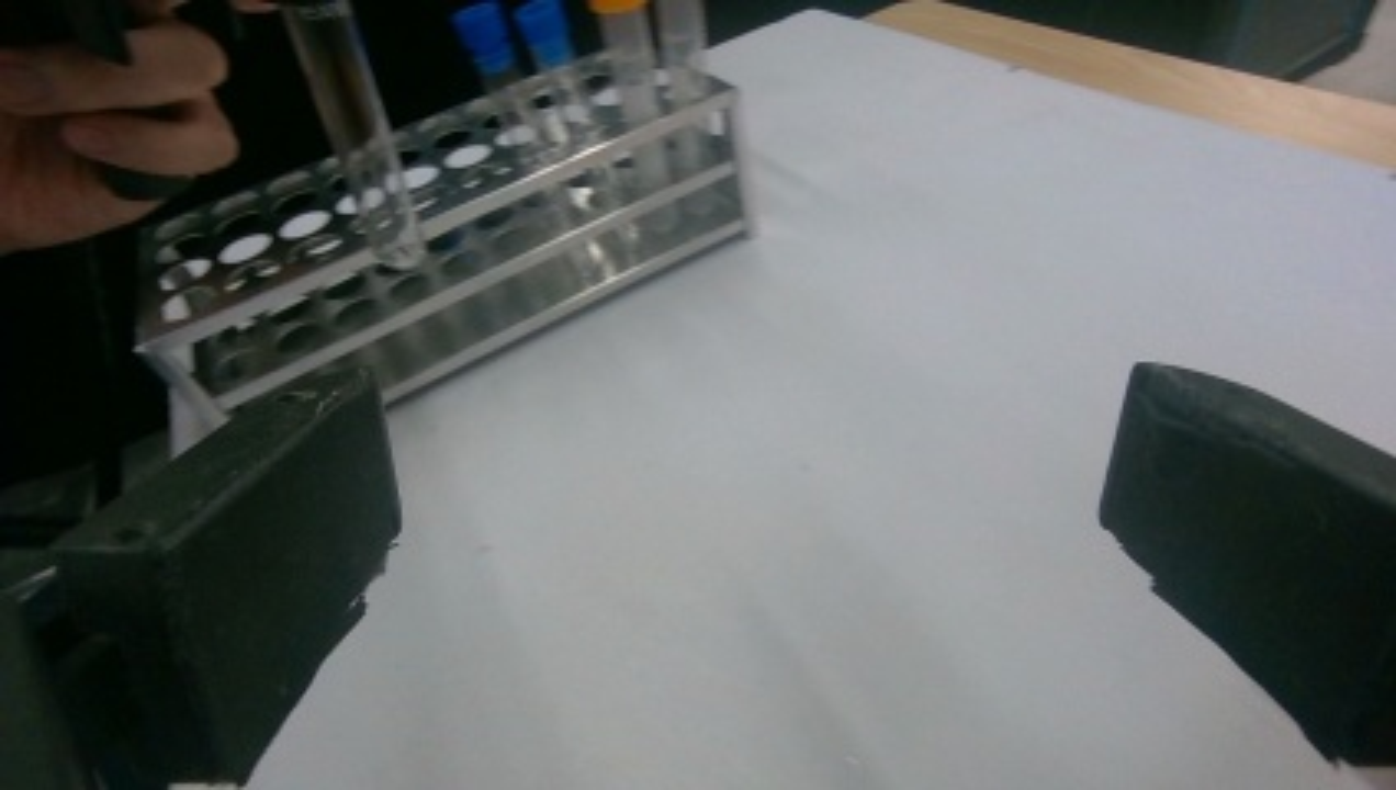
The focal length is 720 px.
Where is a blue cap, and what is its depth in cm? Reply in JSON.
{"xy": [551, 57], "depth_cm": 26.4}
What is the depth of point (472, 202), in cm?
27.2
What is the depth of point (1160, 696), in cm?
17.5
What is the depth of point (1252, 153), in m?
0.328
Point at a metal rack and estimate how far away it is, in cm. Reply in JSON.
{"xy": [515, 278], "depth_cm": 32.6}
